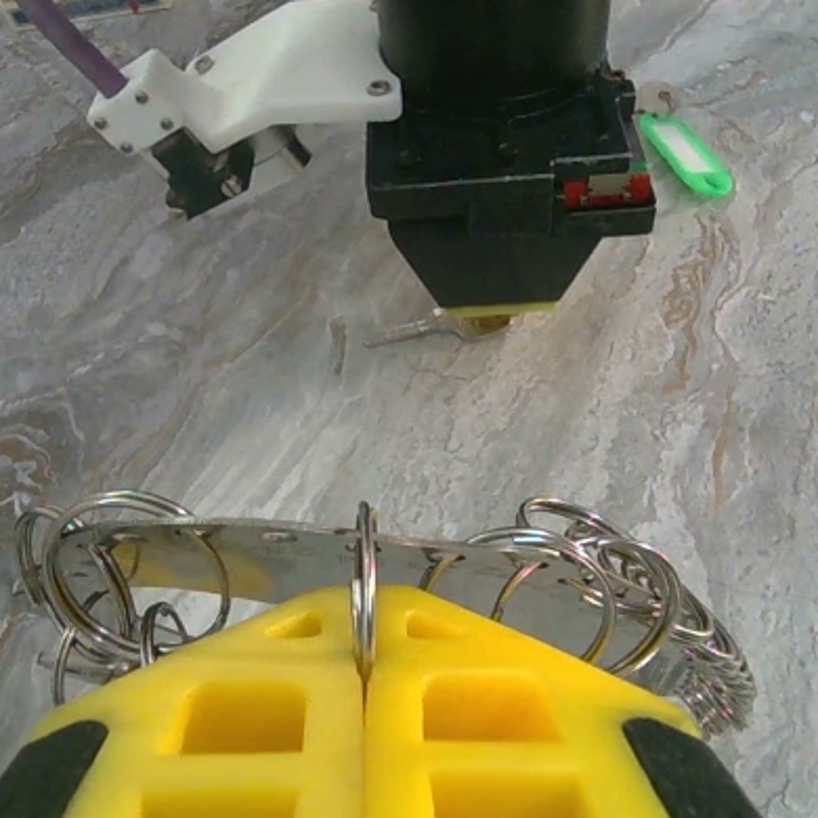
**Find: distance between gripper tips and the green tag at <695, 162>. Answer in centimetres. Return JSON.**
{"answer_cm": 27.0}

